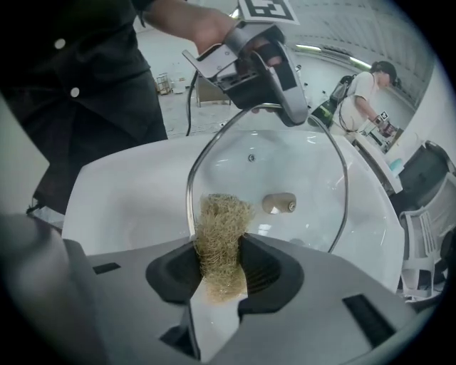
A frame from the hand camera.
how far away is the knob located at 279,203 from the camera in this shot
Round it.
7 in
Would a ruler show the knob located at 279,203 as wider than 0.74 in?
Yes
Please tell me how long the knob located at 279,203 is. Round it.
2 in
